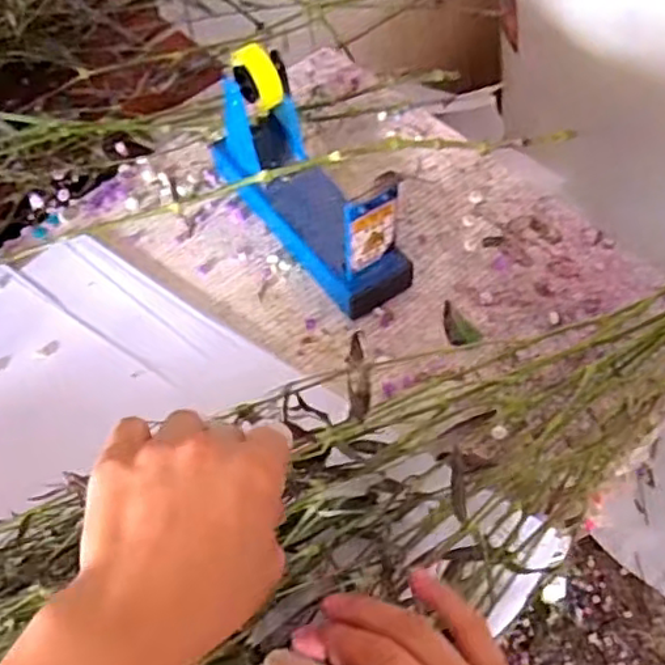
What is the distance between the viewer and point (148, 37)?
2.493 feet

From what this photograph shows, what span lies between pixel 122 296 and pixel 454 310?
26.5 cm

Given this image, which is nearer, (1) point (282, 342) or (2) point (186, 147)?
(1) point (282, 342)

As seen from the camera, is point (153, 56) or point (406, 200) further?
point (153, 56)

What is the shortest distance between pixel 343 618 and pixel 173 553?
11.2 centimetres

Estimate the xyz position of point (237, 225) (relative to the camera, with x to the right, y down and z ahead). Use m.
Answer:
(-0.081, -0.089, 0.657)

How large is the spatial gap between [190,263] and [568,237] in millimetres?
316

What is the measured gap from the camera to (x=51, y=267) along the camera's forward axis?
0.633 meters

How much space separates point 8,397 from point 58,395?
3.9cm

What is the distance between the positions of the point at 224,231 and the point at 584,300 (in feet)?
0.993

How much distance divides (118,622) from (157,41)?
0.639 metres

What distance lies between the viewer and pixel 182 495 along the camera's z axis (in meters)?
0.304

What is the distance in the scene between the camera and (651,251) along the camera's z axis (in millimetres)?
1281

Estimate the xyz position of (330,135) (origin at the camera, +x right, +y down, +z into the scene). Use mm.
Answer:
(-2, -182, 725)

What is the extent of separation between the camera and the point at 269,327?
59.6 cm

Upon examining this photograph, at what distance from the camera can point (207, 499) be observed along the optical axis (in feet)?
0.995

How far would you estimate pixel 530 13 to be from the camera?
3.599 ft

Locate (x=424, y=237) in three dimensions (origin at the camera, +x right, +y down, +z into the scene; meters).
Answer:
(0.077, -0.079, 0.645)

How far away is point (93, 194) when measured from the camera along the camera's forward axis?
68.7 cm

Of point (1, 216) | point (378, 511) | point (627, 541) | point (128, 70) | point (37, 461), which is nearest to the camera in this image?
point (378, 511)

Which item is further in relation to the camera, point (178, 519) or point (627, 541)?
point (627, 541)

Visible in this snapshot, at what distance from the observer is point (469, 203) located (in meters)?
0.664

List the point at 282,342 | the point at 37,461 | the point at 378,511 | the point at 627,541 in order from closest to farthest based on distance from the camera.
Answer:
the point at 378,511, the point at 37,461, the point at 282,342, the point at 627,541
